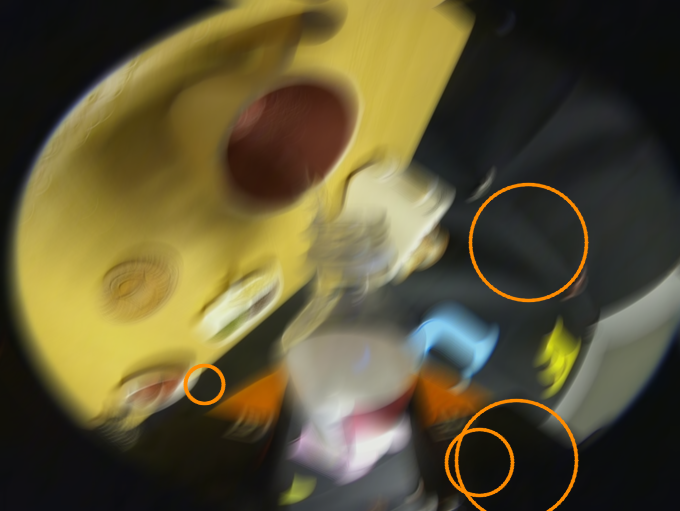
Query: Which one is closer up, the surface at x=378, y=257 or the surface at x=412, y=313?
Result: the surface at x=378, y=257
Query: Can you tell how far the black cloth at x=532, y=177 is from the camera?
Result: around 70.8 cm
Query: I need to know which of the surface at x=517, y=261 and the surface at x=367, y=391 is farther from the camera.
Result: the surface at x=517, y=261
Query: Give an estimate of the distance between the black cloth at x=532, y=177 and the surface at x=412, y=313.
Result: around 87.4 cm
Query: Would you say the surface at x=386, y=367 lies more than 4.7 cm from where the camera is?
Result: yes
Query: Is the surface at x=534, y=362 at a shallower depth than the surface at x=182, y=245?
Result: no
